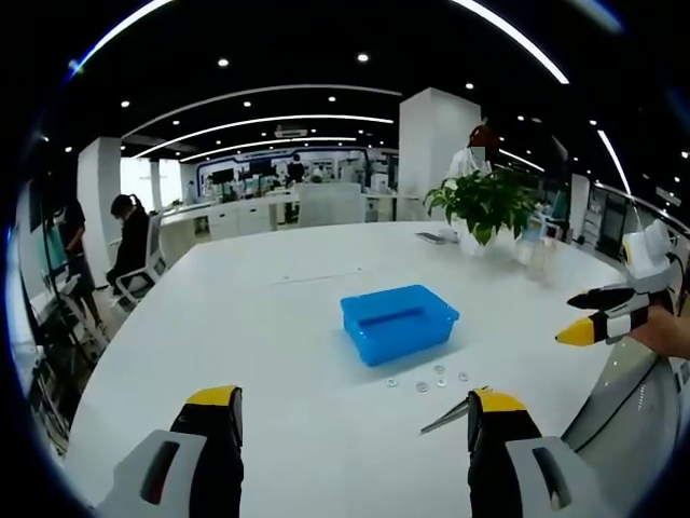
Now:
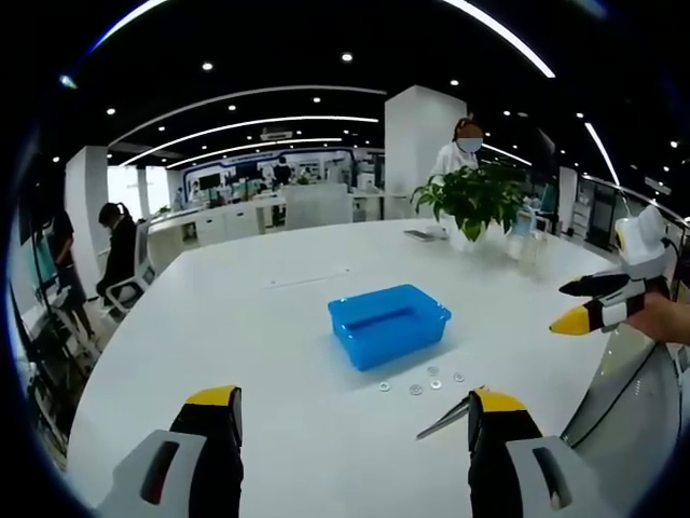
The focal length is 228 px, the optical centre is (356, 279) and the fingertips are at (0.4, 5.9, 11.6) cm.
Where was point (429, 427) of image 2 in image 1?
[433, 423]
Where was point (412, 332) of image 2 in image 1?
[420, 331]
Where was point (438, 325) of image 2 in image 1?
[445, 325]
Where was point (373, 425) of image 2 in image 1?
[379, 419]
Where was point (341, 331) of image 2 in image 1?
[352, 328]
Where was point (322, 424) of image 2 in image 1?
[329, 417]
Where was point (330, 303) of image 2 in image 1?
[342, 300]
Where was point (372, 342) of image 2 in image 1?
[381, 339]
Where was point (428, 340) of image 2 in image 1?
[436, 339]
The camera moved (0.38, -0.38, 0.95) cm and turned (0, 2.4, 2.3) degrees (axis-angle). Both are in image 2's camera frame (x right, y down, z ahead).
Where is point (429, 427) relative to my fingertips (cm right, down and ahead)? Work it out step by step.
In image 1: (433, 423)
Lens distortion: too large to triangulate
Estimated depth ≈ 21.7 cm
Right of the camera ≈ 8.6 cm
Down from the camera ≈ 17.3 cm
From the fingertips = (right, down, depth) - fingertips = (8.6, 17.3, 21.7) - (0.4, 5.9, 11.6) = (8.2, 11.4, 10.1) cm
Between the fingers? no
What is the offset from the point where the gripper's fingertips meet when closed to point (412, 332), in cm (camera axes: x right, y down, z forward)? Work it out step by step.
In image 1: (420, 331)
Lens distortion: small
With the camera's turn undone = (420, 331) rotated by (0, -2.4, -2.3) degrees = (412, 328)
Shift in y = 328 - 332 = -4 px, too small to triangulate
Estimated depth ≈ 31.2 cm
Right of the camera ≈ 8.0 cm
Down from the camera ≈ 7.6 cm
From the fingertips = (right, down, depth) - fingertips = (8.0, 7.6, 31.2) - (0.4, 5.9, 11.6) = (7.6, 1.7, 19.6) cm
Between the fingers? no
